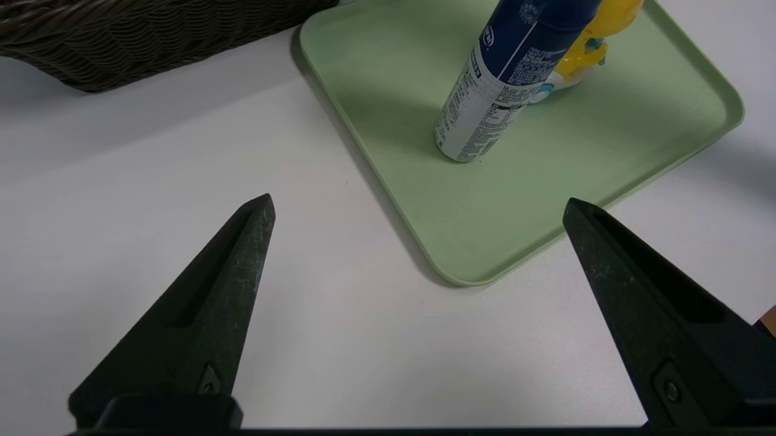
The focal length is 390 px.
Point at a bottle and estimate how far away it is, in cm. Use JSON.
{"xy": [535, 28], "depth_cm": 19.3}
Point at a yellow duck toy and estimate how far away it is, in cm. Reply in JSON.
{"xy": [588, 47], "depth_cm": 31.0}
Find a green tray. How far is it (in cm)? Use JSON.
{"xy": [591, 143], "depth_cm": 35.2}
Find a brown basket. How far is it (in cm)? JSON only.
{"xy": [100, 43], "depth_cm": 23.8}
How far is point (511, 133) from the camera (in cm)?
34.1
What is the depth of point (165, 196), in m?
0.275
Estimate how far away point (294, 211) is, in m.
0.287
